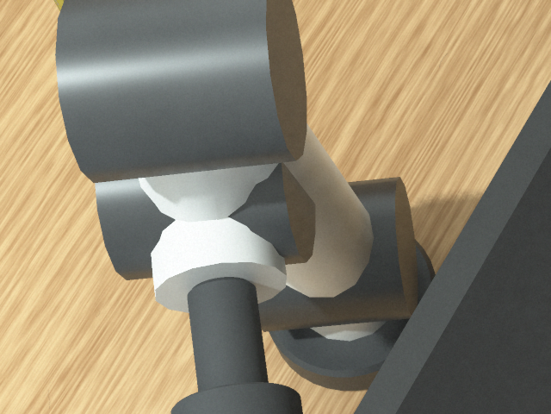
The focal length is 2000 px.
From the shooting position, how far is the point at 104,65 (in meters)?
1.07

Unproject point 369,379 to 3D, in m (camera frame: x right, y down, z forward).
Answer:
(0.074, 0.136, 1.575)

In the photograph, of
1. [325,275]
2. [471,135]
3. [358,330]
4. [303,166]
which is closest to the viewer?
[303,166]

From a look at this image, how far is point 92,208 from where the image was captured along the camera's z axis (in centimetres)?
173.1

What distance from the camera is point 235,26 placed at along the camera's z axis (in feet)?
3.49

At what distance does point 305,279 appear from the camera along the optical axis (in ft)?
4.71

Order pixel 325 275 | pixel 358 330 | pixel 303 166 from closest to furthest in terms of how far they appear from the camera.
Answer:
pixel 303 166 < pixel 325 275 < pixel 358 330

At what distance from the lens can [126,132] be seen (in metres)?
1.08

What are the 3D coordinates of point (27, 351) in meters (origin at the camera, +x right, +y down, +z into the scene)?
(-0.208, 0.121, 1.678)

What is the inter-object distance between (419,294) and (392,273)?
0.11 m

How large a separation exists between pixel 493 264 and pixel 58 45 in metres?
0.27

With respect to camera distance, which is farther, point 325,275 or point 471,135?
point 471,135

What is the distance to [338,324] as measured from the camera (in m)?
1.53

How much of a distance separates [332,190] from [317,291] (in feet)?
0.53

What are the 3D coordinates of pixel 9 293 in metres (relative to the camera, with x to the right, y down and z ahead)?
(-0.228, 0.074, 1.709)

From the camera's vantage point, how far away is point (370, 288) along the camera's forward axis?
1.49 m

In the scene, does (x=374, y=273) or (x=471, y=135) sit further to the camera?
(x=471, y=135)

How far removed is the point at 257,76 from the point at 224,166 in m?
0.07

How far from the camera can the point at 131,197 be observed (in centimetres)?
121.8

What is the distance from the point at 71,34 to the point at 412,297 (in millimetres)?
522

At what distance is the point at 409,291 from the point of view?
4.973ft

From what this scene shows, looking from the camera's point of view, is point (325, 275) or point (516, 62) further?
point (516, 62)

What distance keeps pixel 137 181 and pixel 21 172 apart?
566mm
